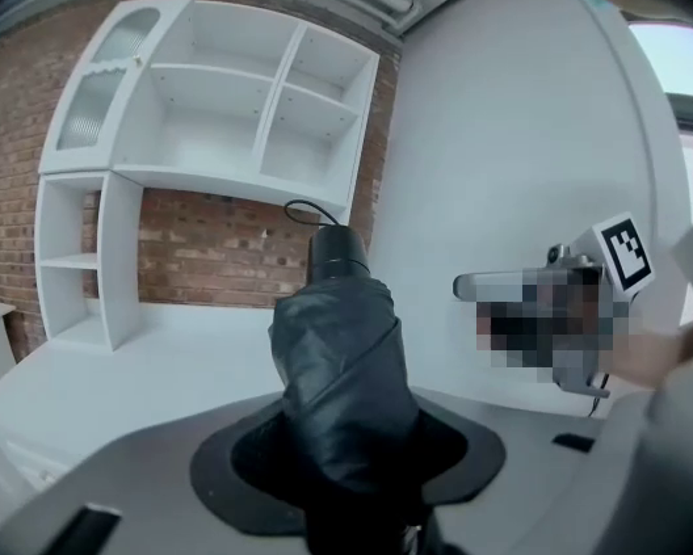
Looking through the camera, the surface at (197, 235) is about 67.4 centimetres away.
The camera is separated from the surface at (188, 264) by 67.5 centimetres.
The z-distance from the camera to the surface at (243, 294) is 80.8 centimetres.
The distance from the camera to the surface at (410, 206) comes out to 82.4 centimetres.
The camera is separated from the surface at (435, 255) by 70.3 centimetres.
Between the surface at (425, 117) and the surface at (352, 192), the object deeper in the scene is the surface at (425, 117).
